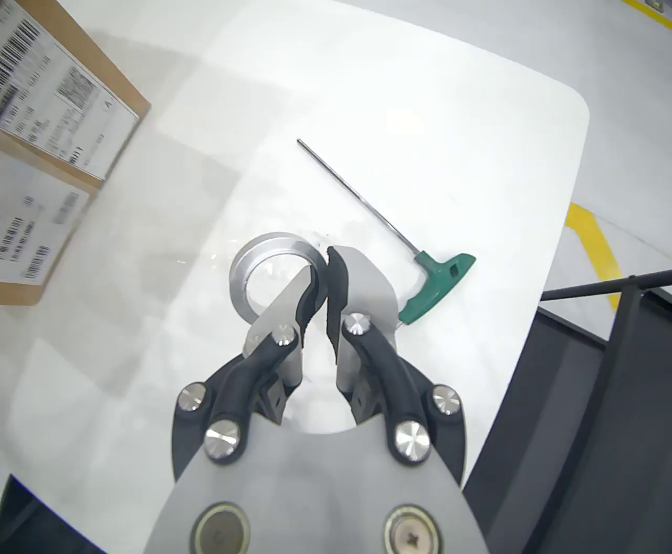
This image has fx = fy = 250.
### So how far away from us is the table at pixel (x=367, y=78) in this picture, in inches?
9.3 in.

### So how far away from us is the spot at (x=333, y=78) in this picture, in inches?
9.4 in.

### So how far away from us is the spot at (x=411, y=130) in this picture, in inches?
8.9 in.

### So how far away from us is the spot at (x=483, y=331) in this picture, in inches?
7.8 in.

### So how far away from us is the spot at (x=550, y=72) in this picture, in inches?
36.7 in.

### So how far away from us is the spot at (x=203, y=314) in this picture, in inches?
8.6 in.

